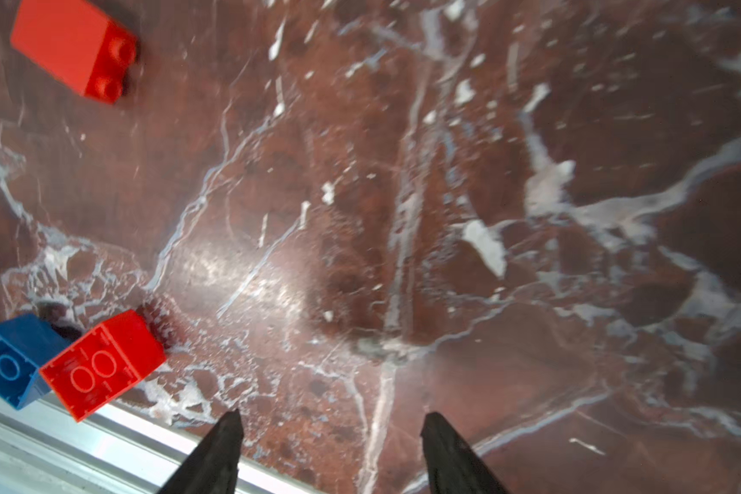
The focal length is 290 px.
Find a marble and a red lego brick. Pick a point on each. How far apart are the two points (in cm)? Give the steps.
Marble: at (403, 208), depth ≈ 13.1 cm
Red lego brick: at (114, 356), depth ≈ 14.0 cm
Offset in the image plane ≈ 15.2 cm
Depth offset = 14.0 - 13.1 = 0.9 cm
Distance = √(offset in the image plane² + depth offset²) = √(15.2² + 0.9²) = 15.2 cm
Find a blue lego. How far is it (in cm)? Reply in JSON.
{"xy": [22, 342], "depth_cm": 14.8}
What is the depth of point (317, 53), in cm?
12.4
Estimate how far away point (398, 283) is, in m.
0.137
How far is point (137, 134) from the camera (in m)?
0.140
